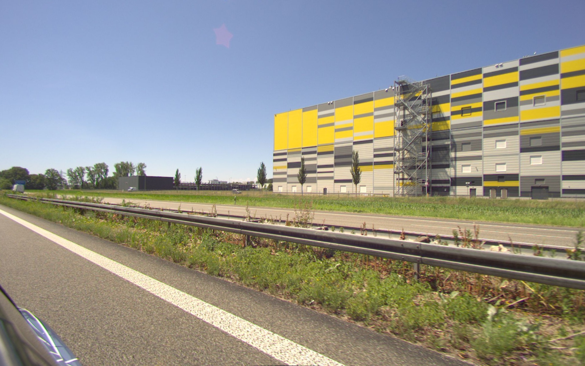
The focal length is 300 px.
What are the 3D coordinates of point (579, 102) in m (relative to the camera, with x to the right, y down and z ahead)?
(53.77, -14.32, 56.07)

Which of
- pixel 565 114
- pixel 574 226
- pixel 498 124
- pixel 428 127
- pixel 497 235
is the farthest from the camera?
pixel 428 127

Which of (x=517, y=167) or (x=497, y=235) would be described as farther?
(x=517, y=167)

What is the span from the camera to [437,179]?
71.9 m

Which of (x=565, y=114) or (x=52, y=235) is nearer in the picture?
(x=52, y=235)

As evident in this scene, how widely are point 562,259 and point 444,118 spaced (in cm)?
7760

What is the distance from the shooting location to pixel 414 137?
72.2m

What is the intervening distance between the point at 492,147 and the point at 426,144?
1363 cm

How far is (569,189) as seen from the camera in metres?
56.6

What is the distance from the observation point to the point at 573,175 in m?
56.3

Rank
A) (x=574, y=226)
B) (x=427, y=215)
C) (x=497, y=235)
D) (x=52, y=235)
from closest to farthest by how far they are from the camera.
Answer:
(x=52, y=235) < (x=497, y=235) < (x=574, y=226) < (x=427, y=215)

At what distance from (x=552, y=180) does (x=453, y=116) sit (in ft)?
73.3

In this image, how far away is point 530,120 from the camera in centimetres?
6074

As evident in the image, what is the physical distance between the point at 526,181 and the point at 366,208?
49.3 metres

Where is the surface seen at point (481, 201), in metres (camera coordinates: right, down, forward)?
(31.02, 3.08, 48.82)

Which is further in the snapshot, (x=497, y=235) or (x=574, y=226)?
(x=574, y=226)

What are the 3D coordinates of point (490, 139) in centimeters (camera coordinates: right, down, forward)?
(4329, -885, 6514)

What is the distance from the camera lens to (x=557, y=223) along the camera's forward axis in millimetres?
18338

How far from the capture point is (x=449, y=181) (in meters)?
70.2

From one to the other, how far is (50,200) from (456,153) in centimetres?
7374

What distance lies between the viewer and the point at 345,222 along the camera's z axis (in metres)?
15.4

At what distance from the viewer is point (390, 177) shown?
261 ft

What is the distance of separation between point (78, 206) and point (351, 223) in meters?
14.0
